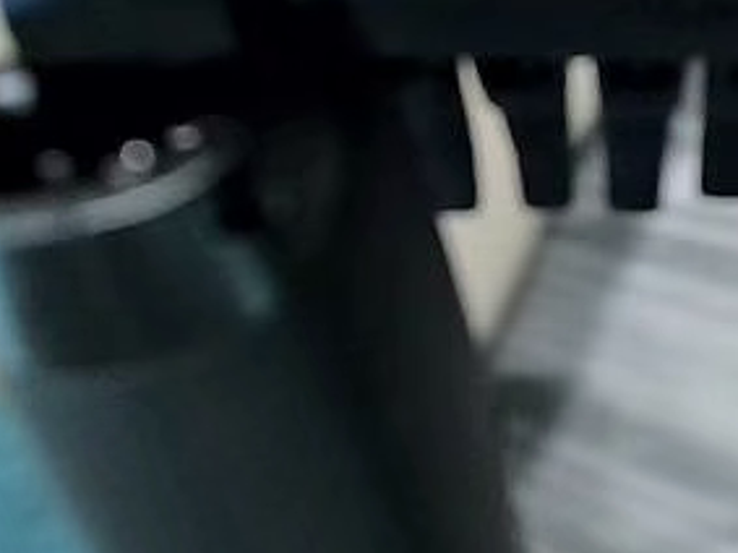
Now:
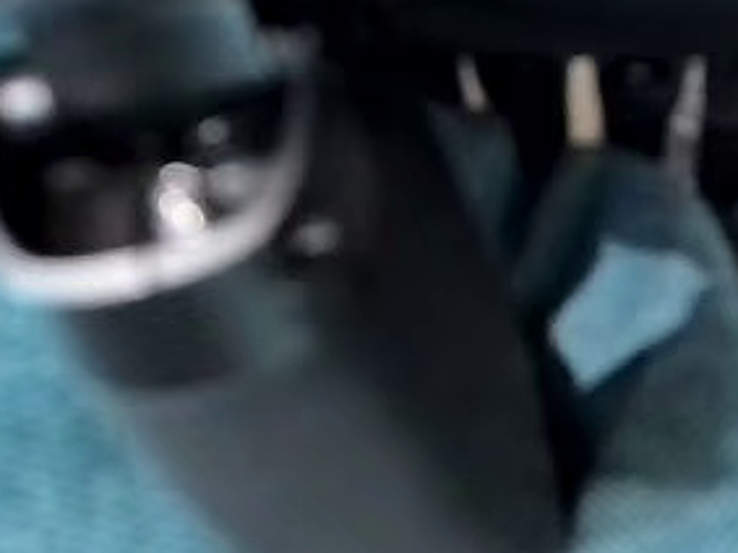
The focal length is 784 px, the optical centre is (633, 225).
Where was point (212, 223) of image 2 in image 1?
moved
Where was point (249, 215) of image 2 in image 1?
moved
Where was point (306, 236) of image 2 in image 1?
on the gripper
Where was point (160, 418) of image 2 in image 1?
on the gripper
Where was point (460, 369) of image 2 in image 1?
on the gripper
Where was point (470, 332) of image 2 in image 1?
on the gripper
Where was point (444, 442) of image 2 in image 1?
on the gripper
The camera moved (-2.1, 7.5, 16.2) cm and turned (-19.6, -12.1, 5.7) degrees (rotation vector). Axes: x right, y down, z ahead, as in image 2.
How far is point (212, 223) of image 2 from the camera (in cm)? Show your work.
In image 1: it moved, so can't triangulate
Depth by eye ~ 6.1 cm
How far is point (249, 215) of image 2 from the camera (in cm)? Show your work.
In image 1: it moved, so can't triangulate
Depth by eye ~ 6.1 cm
